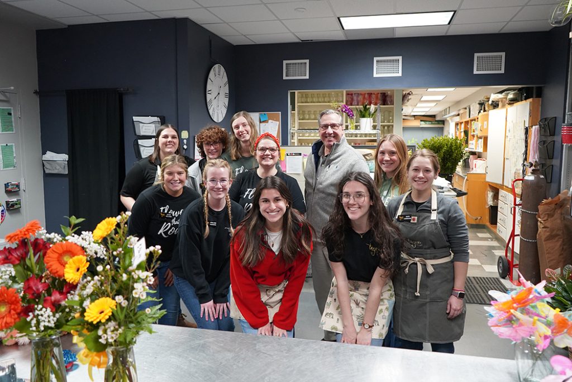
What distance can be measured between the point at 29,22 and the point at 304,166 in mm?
3283

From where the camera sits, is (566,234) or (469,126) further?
(469,126)

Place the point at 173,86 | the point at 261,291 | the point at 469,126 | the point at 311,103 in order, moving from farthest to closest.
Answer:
the point at 469,126 > the point at 311,103 > the point at 173,86 > the point at 261,291

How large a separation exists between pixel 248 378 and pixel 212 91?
4.28m

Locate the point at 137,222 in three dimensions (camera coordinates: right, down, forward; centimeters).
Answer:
(-84, 18, 241)

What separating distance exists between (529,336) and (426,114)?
17.9 m

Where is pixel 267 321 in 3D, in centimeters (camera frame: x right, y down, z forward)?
(-9, 61, 199)

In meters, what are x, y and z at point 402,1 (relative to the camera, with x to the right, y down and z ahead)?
(1.08, -1.74, 3.94)

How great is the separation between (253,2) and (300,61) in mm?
1761

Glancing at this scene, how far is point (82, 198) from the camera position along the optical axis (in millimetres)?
4805

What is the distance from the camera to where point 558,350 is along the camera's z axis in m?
1.13

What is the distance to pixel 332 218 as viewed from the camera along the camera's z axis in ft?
6.59

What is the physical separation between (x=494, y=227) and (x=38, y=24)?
21.6ft

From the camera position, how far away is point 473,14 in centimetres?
436

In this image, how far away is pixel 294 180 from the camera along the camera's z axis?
2.56 m

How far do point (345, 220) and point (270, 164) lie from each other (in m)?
0.72

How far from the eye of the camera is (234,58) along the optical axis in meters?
5.79

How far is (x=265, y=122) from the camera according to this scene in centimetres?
584

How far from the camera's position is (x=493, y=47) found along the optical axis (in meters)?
5.18

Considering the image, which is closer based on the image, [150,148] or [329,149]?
[329,149]

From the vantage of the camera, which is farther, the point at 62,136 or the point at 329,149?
the point at 62,136

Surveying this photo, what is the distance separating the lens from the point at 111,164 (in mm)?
4688

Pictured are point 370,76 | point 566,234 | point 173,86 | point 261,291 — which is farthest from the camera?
point 370,76
